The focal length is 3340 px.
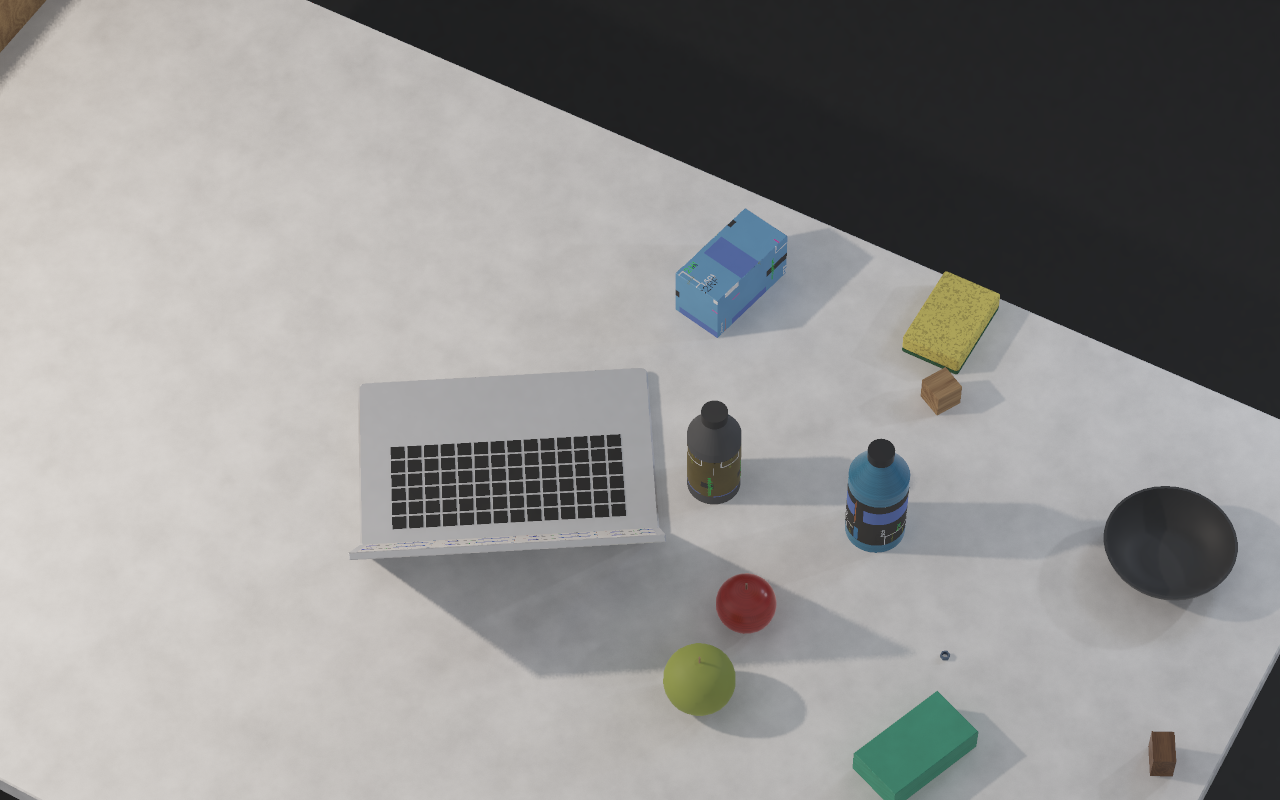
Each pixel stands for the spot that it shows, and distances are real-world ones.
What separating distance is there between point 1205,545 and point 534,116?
992mm

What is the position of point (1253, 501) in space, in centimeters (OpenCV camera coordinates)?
(69.3, 11.5, 376.8)

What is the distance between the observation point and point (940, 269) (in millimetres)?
4751

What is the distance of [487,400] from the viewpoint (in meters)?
3.846

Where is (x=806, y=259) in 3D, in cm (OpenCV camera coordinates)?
(19.8, -16.7, 397.3)

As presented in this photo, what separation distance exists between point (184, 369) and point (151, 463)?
135 millimetres

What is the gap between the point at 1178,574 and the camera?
370.9 centimetres

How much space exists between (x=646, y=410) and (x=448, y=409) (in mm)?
228

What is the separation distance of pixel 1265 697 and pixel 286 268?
140.0 cm

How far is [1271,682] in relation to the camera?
4357mm

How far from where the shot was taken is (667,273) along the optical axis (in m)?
3.963

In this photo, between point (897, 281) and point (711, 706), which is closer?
point (711, 706)

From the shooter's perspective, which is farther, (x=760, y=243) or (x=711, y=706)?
(x=760, y=243)

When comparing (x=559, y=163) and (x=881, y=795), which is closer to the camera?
(x=881, y=795)

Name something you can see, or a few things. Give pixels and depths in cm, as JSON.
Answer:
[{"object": "bowl", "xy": [1170, 543], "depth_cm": 373.3}]

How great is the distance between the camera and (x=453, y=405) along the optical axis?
3843 mm

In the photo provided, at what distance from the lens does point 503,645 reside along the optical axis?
367.2 centimetres

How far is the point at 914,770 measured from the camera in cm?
353.8
